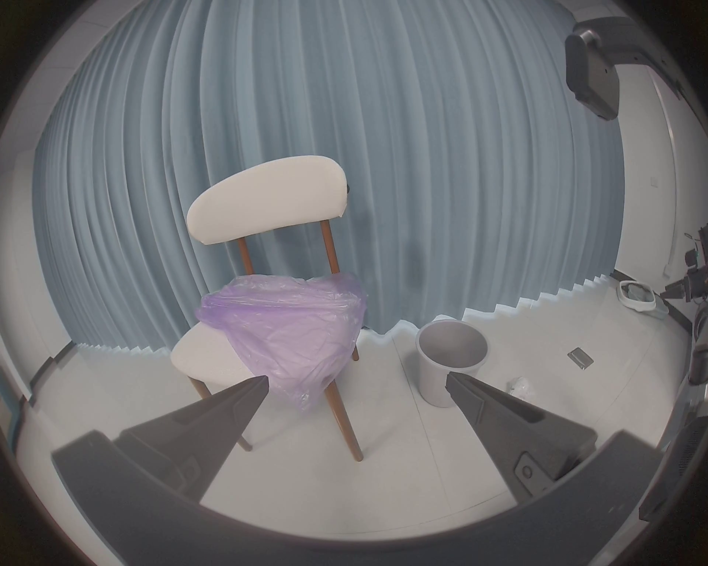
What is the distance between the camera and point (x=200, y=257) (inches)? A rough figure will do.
26 inches from the camera.
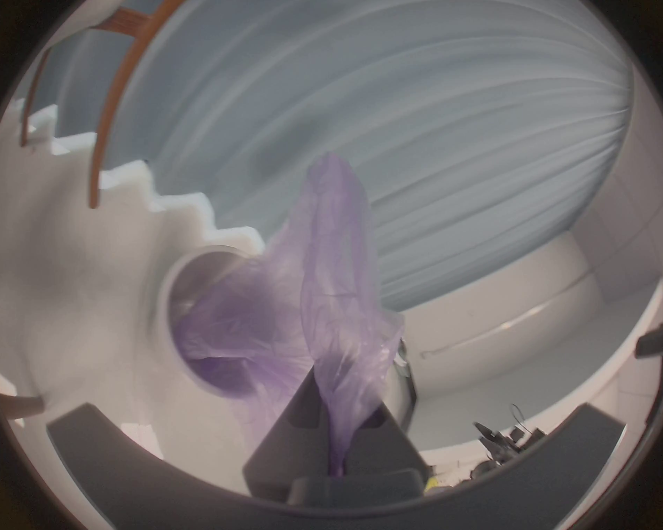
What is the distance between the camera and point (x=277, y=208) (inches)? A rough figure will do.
23 inches from the camera.
